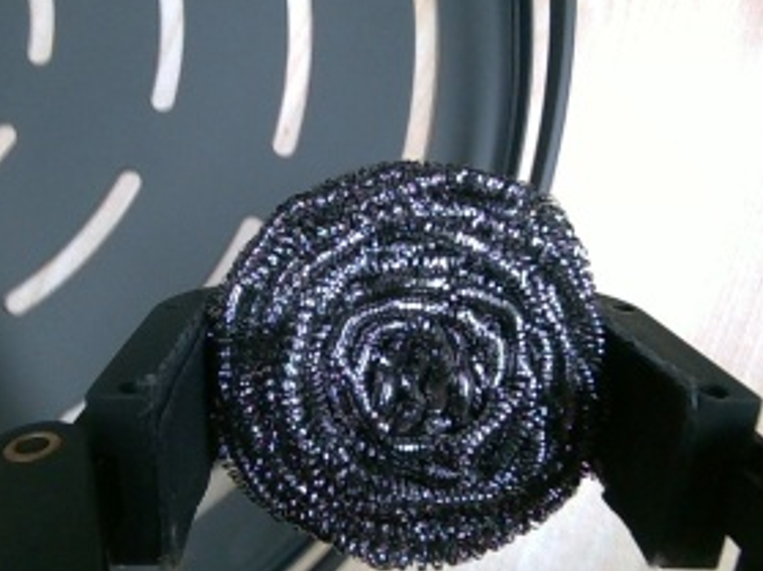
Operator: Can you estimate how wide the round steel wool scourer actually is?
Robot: I'd say 5 centimeters.
